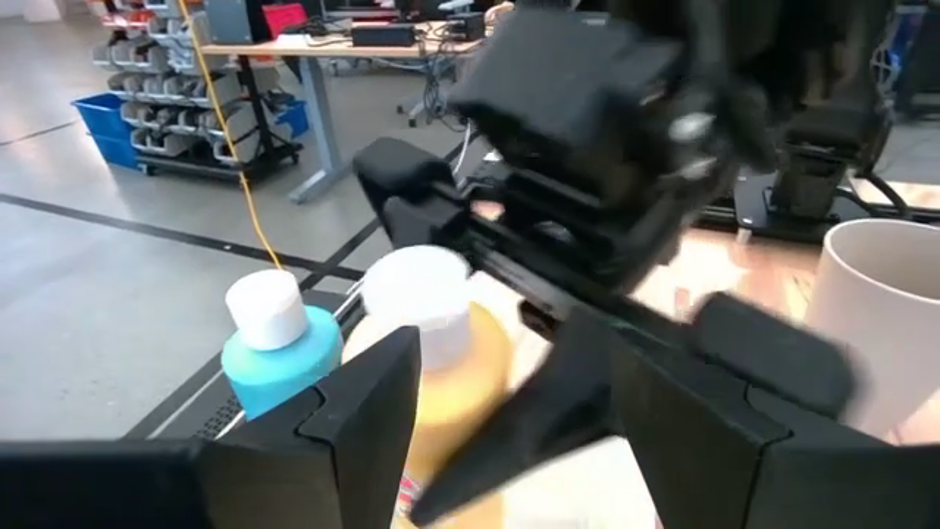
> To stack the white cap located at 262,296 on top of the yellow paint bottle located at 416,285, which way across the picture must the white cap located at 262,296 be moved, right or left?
Right
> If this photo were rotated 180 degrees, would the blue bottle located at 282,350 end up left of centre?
No
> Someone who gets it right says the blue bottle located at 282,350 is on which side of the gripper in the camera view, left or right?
Left
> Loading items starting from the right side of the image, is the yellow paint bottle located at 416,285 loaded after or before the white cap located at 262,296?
Before
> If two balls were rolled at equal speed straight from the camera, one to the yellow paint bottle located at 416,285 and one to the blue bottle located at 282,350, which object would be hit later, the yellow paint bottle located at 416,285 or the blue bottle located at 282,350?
The blue bottle
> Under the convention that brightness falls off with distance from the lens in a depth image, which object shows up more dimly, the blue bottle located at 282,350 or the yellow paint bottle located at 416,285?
The blue bottle
